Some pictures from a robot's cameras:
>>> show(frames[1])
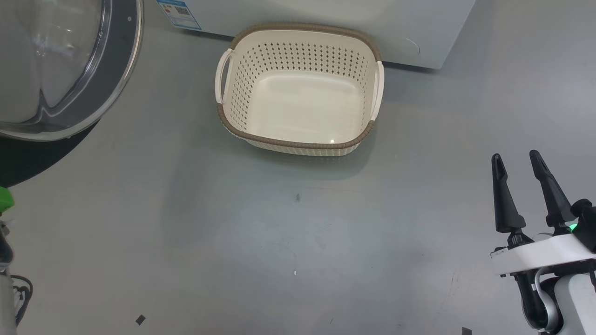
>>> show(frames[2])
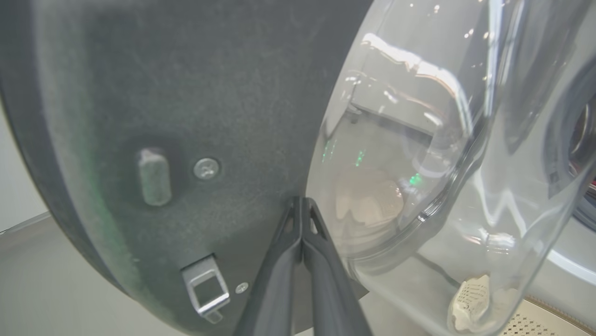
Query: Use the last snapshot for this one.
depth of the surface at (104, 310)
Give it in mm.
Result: 384
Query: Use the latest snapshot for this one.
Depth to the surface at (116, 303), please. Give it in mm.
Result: 395
